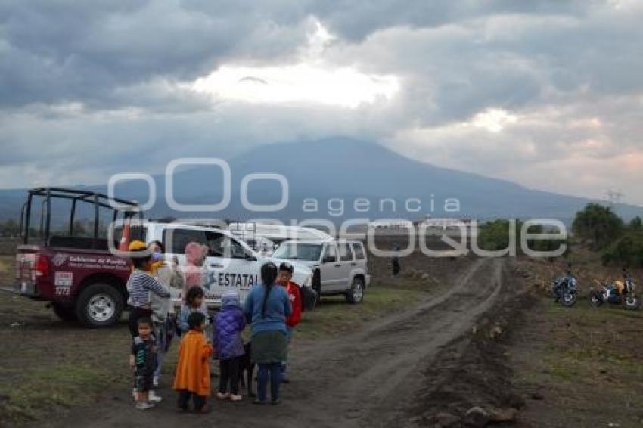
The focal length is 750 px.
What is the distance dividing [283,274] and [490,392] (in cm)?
297

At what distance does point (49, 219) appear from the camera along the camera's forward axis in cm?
1399

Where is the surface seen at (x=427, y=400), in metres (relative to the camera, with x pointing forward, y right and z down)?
(8.98, 1.27, 2.23)

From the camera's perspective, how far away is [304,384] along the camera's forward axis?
10.1 m

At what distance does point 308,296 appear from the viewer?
41.3 ft

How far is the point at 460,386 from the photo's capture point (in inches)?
374

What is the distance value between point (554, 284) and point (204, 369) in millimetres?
23461

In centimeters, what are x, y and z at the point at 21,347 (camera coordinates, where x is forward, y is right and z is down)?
(1188, -473, 211)

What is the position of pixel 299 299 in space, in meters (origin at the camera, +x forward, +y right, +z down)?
(9.99, -0.30, 1.14)

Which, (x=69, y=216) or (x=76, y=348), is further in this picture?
(x=69, y=216)

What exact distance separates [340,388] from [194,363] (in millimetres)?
2589

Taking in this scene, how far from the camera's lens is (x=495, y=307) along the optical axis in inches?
935

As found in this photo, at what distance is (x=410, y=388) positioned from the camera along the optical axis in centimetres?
1005

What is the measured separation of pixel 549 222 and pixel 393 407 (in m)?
51.8

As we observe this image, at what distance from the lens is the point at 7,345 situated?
474 inches

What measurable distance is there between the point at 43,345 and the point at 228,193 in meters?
25.2

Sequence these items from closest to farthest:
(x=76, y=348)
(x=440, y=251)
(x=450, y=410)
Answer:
1. (x=450, y=410)
2. (x=76, y=348)
3. (x=440, y=251)

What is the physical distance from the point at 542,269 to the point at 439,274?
36.5ft

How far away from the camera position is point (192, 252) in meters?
10.9

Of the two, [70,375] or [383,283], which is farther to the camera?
[383,283]

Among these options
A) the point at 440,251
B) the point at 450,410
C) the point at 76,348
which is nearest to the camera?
the point at 450,410

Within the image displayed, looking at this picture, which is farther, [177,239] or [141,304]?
[177,239]

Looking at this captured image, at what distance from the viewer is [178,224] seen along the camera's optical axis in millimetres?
15547
